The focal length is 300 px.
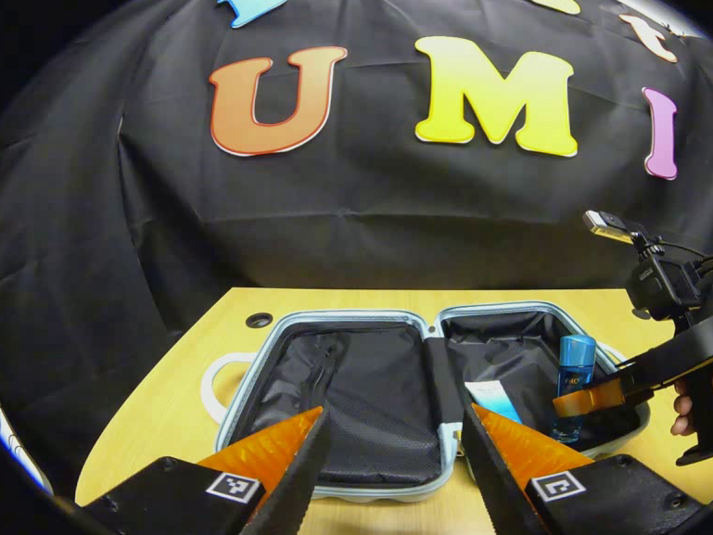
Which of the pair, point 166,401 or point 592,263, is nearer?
point 166,401

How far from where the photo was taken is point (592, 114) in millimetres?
380

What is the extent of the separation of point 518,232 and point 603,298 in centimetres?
29.5

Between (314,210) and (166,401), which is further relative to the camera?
(314,210)

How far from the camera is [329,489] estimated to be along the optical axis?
0.17 m

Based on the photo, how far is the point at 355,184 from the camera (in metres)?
0.53

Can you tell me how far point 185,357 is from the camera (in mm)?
385

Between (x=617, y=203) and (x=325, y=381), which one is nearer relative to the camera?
(x=325, y=381)

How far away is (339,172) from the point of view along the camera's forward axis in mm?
521

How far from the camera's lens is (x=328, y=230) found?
22.30 inches

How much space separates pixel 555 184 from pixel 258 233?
60.8cm

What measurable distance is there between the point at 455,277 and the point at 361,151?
340 mm

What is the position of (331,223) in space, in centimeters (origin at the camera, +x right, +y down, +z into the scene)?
(-5.0, -9.5, 56.1)

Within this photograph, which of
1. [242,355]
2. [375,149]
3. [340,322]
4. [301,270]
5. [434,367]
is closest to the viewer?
[434,367]

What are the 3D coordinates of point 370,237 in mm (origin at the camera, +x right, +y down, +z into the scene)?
(26, -65, 563)

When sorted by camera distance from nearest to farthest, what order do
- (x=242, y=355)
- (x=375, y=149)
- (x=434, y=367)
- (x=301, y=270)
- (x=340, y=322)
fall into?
(x=434, y=367) → (x=242, y=355) → (x=340, y=322) → (x=375, y=149) → (x=301, y=270)

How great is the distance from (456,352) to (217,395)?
33.4 centimetres

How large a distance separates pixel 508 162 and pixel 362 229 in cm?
31.4

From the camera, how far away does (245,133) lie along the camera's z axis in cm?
51.3

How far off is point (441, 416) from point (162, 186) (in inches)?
28.90

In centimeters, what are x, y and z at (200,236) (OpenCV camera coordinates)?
(-35.9, -8.4, 60.4)

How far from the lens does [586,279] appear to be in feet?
1.74

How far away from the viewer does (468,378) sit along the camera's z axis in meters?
0.33
